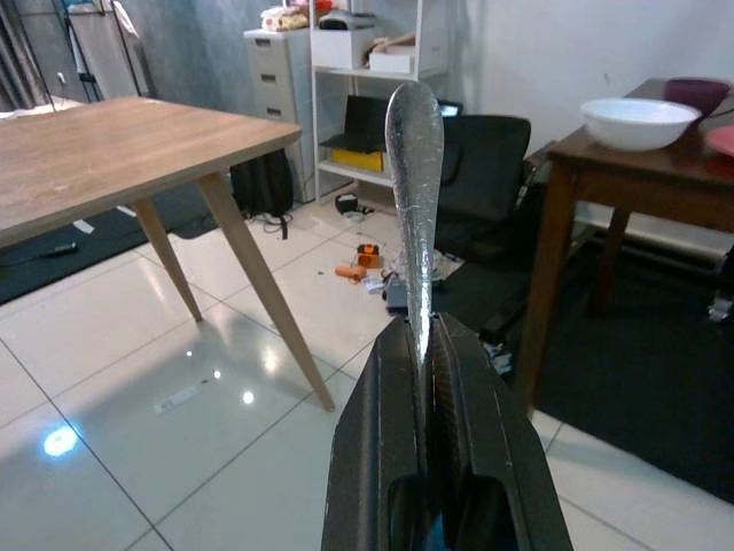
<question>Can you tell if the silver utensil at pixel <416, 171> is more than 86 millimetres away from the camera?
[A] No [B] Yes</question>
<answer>[B] Yes</answer>
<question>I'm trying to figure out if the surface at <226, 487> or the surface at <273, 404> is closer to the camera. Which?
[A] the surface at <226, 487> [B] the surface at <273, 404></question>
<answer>[A] the surface at <226, 487></answer>
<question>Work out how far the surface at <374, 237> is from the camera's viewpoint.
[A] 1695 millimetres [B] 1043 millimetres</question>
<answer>[A] 1695 millimetres</answer>
